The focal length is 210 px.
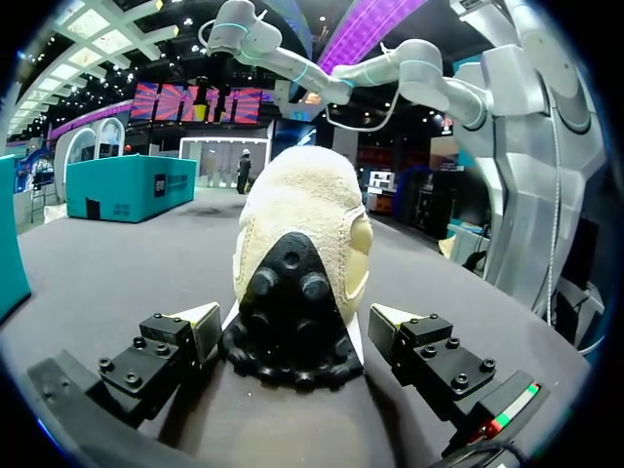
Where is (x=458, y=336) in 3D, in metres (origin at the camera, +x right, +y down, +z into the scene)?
(0.136, 0.092, 0.128)

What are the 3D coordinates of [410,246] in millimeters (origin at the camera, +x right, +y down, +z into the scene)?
(225, 27, 401)

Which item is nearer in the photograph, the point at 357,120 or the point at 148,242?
the point at 148,242

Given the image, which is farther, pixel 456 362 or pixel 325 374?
pixel 325 374

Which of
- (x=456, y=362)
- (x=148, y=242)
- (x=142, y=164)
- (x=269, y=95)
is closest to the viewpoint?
(x=456, y=362)

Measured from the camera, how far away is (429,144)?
4.096 meters

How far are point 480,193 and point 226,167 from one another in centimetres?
582.5

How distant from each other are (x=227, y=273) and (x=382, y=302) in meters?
0.165

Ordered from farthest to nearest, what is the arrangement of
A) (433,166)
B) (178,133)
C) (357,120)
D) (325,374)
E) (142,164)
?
(357,120) → (178,133) → (433,166) → (142,164) → (325,374)

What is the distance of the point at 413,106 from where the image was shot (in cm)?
425.4

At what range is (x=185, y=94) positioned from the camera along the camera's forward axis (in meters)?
3.802

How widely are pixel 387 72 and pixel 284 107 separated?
569.0 centimetres

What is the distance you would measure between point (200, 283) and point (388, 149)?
6.541 m

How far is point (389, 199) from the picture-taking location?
5641mm

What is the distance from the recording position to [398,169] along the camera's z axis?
17.359 feet

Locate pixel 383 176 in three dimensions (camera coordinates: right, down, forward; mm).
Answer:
(2374, -1716, 5800)

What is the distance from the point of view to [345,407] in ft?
0.260

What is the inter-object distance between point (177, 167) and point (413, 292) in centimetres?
61.5

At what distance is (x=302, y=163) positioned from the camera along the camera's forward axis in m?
0.082

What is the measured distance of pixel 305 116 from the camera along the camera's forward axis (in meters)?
5.451

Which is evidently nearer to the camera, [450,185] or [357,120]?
[450,185]

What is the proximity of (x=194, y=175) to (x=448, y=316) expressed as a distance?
0.757 meters

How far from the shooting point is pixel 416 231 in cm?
431.7
